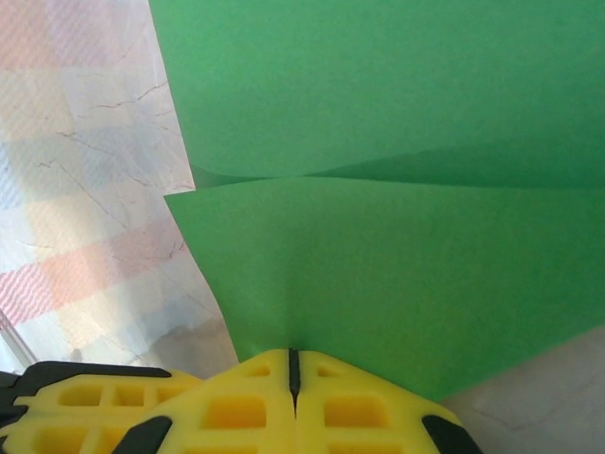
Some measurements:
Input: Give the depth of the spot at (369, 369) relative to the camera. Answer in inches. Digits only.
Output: 3.2
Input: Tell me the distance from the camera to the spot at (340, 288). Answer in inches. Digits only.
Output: 3.0
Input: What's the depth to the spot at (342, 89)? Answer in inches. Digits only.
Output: 2.5
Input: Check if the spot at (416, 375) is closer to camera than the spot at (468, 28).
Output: No.
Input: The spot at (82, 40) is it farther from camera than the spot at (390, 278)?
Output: Yes.
